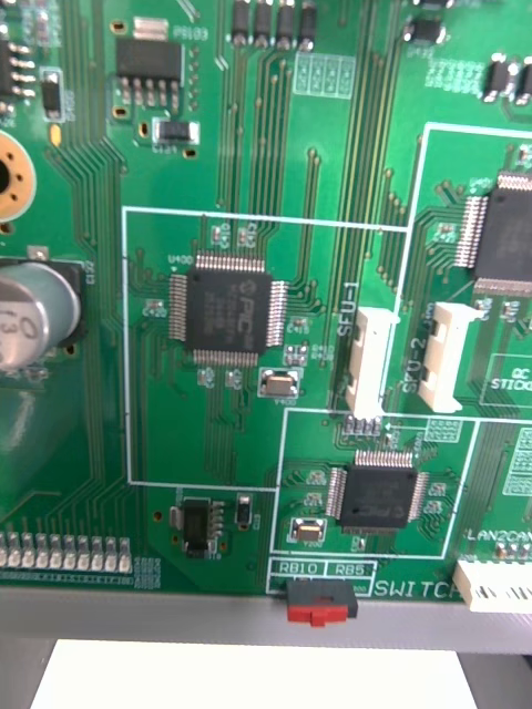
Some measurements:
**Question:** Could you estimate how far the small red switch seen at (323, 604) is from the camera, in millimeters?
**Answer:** 62 millimeters.

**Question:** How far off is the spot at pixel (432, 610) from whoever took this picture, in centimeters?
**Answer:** 7.0 centimeters.

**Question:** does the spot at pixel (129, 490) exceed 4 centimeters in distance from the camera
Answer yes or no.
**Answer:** Yes.

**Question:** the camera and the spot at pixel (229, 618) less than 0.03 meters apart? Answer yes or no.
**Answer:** No.

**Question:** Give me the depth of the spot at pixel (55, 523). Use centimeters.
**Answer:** 6.2 centimeters.

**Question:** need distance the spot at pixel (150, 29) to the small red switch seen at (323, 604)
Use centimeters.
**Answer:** 7.4 centimeters.

